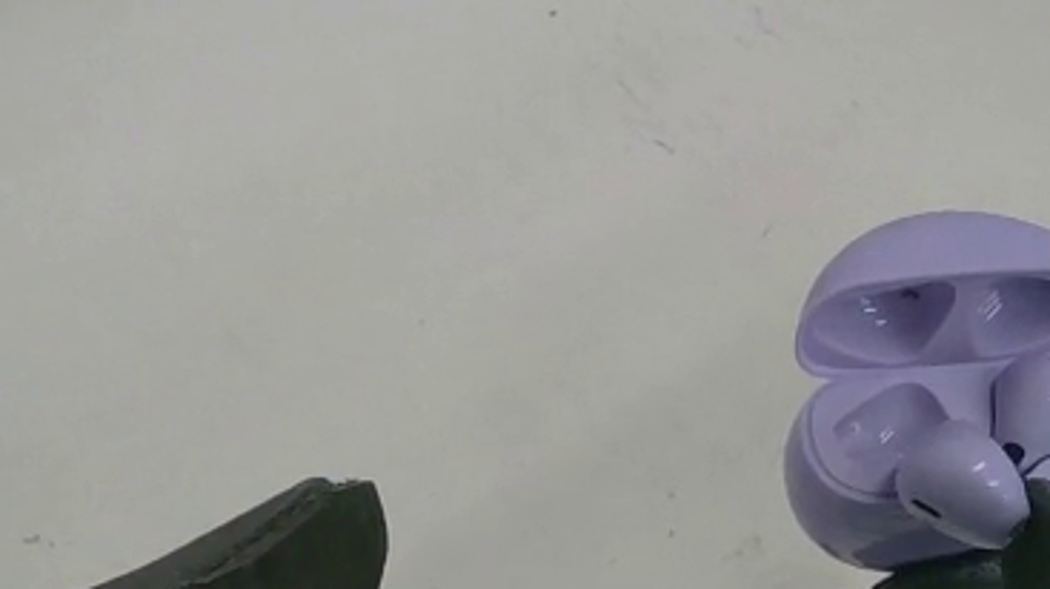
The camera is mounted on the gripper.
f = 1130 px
Question: What is the depth value of the lavender charging case at x=931, y=298? Reply in plain English.
Answer: Roughly 15.1 cm from the viewpoint.

Question: From this photo, how wide is the lavender earbud at x=957, y=481? Reply in plain English.
Answer: 1.7 cm wide.

Question: what is distance of the lavender earbud at x=957, y=481 to the camera
Reply in plain English.
Answer: Roughly 13.9 cm from the viewpoint.

